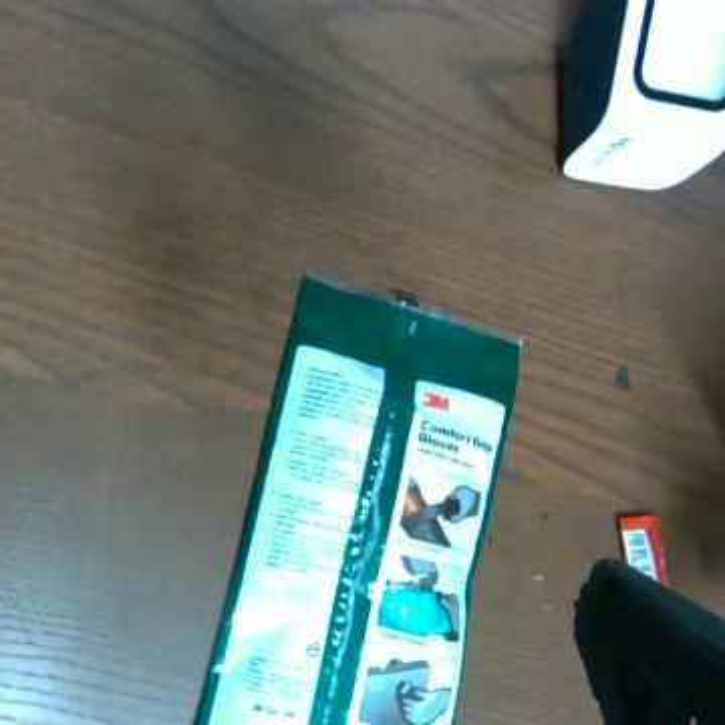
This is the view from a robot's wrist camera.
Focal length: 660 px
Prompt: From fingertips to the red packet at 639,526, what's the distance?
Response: Looks like 0.383 m.

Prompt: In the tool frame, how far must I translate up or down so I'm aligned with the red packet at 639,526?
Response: Move the gripper 0.194 m down.

